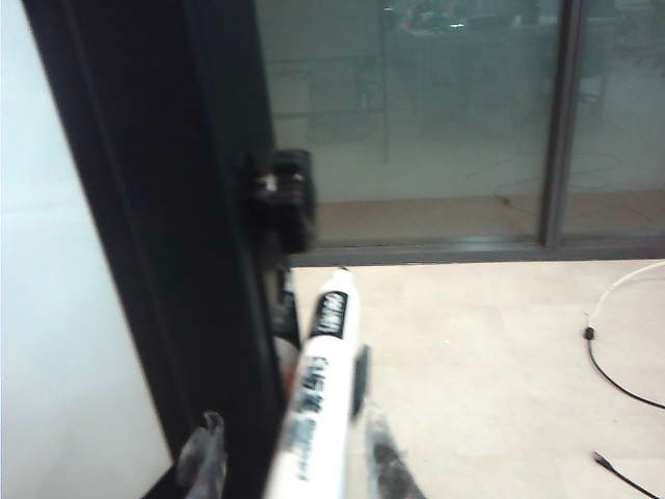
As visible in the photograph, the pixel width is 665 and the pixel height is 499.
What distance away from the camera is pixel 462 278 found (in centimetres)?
177.1

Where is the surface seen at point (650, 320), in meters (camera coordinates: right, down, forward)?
(0.979, 0.228, 1.487)

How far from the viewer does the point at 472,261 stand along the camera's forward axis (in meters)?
1.849

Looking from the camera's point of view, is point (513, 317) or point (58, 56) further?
point (513, 317)

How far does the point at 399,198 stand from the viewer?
1.737 meters

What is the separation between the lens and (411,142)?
5.381ft

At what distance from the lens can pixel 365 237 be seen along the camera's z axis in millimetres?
1817

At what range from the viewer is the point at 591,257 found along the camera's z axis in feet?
5.940

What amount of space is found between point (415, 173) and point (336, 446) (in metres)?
1.648

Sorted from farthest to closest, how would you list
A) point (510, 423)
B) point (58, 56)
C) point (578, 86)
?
point (578, 86) → point (510, 423) → point (58, 56)

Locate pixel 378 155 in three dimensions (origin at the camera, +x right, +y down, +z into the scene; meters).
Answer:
(0.142, -0.327, 1.664)

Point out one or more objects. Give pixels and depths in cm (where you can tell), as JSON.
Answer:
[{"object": "whiteboard", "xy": [52, 313]}, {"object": "pen", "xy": [317, 395], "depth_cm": 10.6}]

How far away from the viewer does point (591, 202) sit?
170.5cm

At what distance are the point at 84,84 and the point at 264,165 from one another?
0.032 metres

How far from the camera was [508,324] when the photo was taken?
150.3 cm

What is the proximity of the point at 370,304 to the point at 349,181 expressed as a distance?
44.9cm

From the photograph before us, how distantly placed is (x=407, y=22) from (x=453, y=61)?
19.1 centimetres
